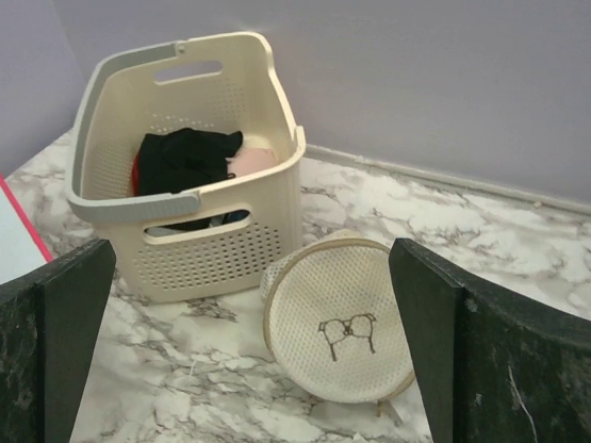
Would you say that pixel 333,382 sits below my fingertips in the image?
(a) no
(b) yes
b
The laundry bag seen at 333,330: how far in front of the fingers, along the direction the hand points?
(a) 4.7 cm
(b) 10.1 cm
b
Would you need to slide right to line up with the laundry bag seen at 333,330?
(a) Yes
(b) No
a
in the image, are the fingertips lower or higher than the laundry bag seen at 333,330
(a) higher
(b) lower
a
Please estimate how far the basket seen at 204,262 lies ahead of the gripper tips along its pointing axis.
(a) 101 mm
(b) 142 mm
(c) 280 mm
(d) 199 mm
d
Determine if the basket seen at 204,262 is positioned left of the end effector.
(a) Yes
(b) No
a
